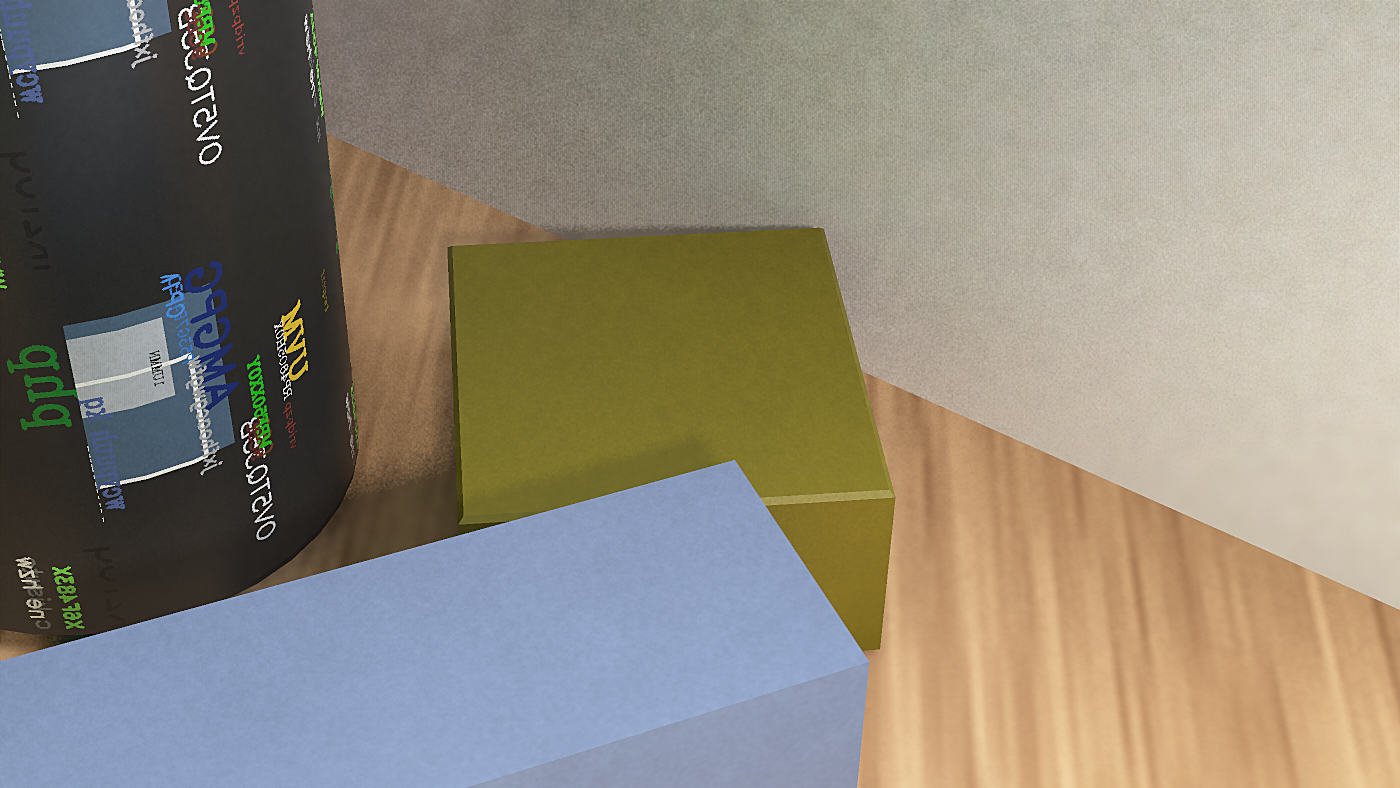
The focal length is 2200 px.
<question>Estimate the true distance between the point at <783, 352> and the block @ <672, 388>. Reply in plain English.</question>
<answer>It comes to 16 mm.</answer>
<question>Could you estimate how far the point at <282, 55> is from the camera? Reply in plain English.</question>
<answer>I'd say 245 mm.</answer>
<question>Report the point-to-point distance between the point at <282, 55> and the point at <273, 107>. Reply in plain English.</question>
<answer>~6 mm</answer>
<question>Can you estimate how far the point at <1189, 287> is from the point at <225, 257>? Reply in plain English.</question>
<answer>My estimate is 119 mm.</answer>
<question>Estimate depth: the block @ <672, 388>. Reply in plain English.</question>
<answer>Depth: 274 mm.</answer>
